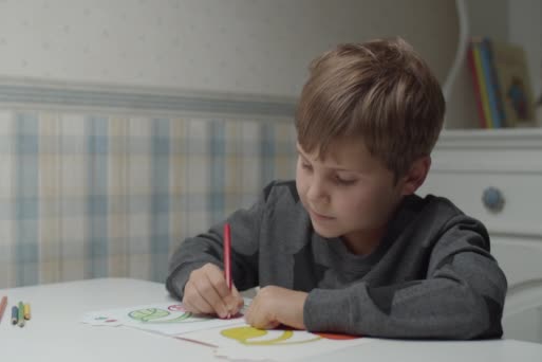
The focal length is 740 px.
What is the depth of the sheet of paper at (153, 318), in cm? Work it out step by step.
Edges: (82, 319), (243, 319)
Physical span: about 20.4 cm
Span in pixels = 243 - 82 = 161 px
Distance from the camera = focal length * physical span / span in pixels = 740 * 20.4 / 161 = 93.8 cm
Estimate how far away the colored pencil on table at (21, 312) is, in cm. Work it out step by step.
Edges: (21, 301), (21, 327)
Physical span: about 3.3 cm
Span in pixels = 327 - 301 = 26 px
Distance from the camera = focal length * physical span / span in pixels = 740 * 3.3 / 26 = 93.9 cm
